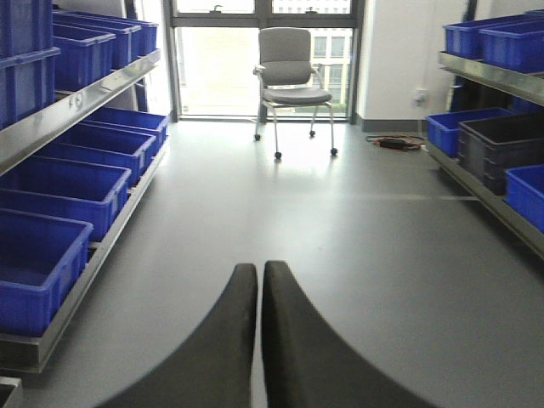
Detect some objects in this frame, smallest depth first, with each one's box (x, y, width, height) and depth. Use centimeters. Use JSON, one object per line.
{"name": "blue plastic bin", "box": [0, 47, 60, 82], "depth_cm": 103.5}
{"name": "metal shelf rack", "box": [0, 49, 167, 324], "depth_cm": 104.4}
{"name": "blue plastic bin", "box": [54, 24, 61, 67], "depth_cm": 137.4}
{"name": "blue plastic bin", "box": [0, 209, 93, 128], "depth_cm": 138.6}
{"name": "metal shelf rack", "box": [427, 53, 117, 205], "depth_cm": 169.8}
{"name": "blue plastic bin", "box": [505, 164, 39, 68], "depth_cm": 170.4}
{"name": "blue plastic bin", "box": [480, 20, 64, 53], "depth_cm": 177.2}
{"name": "blue plastic bin", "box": [54, 13, 87, 56], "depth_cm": 179.3}
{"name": "blue plastic bin", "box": [0, 156, 130, 85], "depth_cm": 180.9}
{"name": "blue plastic bin", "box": [35, 142, 104, 44], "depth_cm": 194.5}
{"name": "black plastic bin", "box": [458, 113, 86, 82], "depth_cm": 197.0}
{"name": "blue plastic bin", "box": [63, 10, 95, 45], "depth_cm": 217.8}
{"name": "blue plastic bin", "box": [56, 123, 100, 62], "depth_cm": 226.5}
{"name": "blue plastic bin", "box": [443, 14, 98, 46], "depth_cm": 228.2}
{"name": "blue plastic bin", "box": [427, 108, 86, 49], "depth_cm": 248.7}
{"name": "blue plastic bin", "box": [82, 107, 87, 48], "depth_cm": 257.9}
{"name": "gray office chair", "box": [253, 27, 84, 132], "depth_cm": 333.7}

